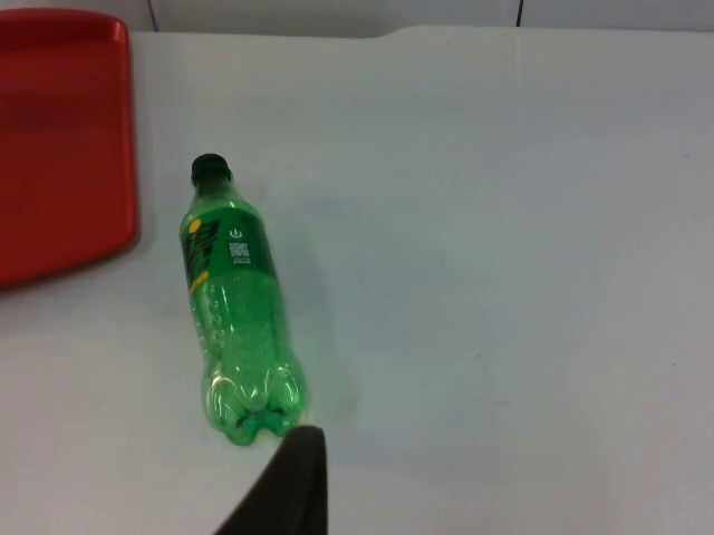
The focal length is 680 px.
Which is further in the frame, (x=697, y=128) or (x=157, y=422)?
(x=697, y=128)

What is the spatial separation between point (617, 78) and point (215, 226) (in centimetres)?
42.9

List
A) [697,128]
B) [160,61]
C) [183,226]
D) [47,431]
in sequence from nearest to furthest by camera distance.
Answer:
[47,431], [183,226], [697,128], [160,61]

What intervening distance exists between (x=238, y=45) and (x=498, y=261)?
1.251ft

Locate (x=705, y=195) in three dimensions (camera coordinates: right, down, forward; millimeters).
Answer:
(284, -74, 557)

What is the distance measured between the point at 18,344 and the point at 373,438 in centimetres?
25.9

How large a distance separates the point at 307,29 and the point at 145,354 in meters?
0.437

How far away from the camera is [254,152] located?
0.605m

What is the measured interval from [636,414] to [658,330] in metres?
0.072

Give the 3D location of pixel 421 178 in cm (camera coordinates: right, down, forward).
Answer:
(5.6, -9.2, 57.8)

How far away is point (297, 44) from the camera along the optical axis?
712mm

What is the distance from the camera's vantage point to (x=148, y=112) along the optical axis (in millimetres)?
645

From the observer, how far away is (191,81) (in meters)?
0.674

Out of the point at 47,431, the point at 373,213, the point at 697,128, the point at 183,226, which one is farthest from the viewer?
the point at 697,128

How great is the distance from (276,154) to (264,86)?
0.103 meters

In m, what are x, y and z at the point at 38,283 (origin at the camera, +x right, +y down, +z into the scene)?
(-0.238, -0.002, 0.516)

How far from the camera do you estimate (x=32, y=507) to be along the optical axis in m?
0.406

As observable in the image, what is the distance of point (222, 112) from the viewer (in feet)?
2.111

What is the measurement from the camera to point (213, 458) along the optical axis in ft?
1.387

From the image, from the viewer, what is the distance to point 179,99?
656mm

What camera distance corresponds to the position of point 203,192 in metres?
0.511

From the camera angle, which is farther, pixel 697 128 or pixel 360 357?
pixel 697 128

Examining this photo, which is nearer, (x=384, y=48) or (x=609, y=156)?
(x=609, y=156)
